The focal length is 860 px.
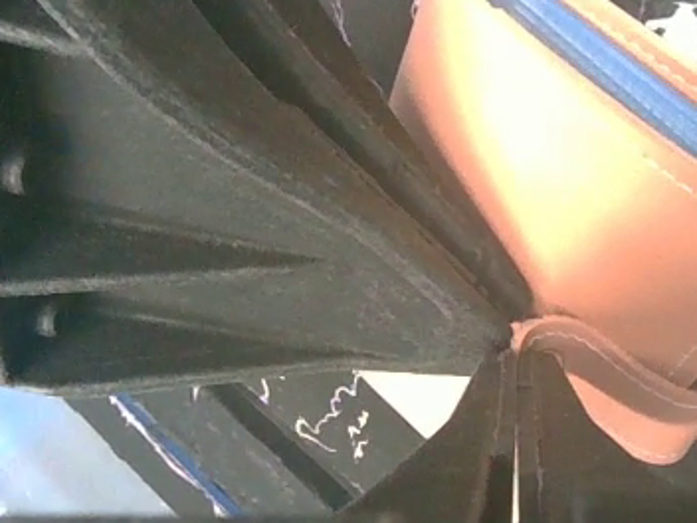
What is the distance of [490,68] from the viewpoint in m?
0.135

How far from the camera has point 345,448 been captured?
0.276 metres

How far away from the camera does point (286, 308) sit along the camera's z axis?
0.465 feet

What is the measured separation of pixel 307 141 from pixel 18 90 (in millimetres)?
35

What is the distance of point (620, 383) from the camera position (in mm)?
140

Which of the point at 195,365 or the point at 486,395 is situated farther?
the point at 195,365

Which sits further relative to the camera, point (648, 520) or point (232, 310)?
point (232, 310)

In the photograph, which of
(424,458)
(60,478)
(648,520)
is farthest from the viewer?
(60,478)

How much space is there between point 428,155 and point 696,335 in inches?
2.17

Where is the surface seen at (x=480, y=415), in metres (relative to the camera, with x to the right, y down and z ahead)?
(0.017, 0.019, 0.108)

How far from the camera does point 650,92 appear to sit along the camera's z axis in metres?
0.124

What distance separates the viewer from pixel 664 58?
4.91 inches

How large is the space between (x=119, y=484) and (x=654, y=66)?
43.4cm

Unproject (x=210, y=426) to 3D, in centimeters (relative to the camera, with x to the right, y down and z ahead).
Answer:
(-5.3, 6.7, 36.5)

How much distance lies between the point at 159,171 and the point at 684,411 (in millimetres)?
90

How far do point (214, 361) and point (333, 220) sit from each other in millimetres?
37

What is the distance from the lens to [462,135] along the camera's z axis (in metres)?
0.144

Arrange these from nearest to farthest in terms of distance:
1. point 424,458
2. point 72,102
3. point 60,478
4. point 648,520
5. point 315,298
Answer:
point 648,520 < point 424,458 < point 72,102 < point 315,298 < point 60,478

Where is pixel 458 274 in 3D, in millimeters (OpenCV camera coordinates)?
(18, 2, 136)

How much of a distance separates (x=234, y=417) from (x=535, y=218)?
8.88 inches

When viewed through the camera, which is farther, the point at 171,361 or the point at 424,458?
the point at 171,361

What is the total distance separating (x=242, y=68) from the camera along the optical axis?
11.6 cm

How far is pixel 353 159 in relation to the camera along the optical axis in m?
0.135
